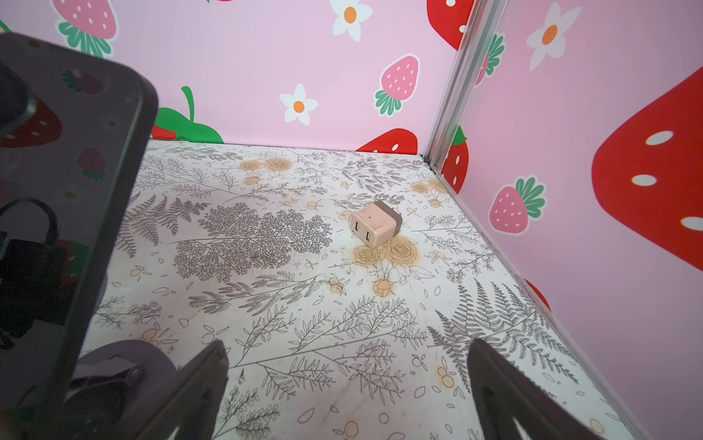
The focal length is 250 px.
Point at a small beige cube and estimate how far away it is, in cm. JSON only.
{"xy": [377, 222], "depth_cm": 26.7}
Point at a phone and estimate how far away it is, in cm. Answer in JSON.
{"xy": [79, 106], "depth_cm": 8.8}
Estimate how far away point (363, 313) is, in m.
0.216
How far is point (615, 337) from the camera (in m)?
0.235
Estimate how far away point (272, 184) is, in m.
0.338
